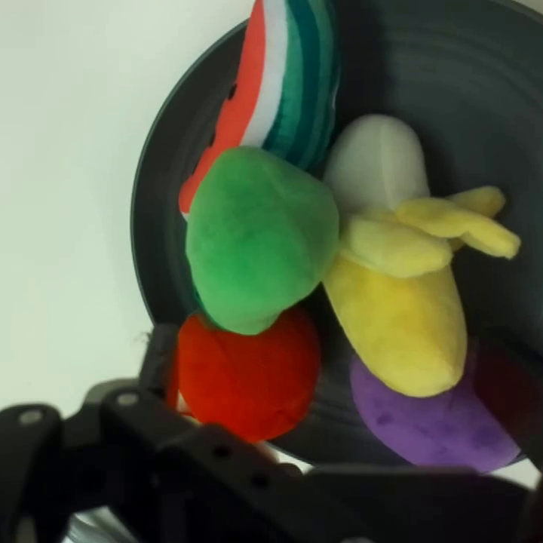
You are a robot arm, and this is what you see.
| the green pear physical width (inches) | 2.3 |
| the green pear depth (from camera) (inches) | 8.0 |
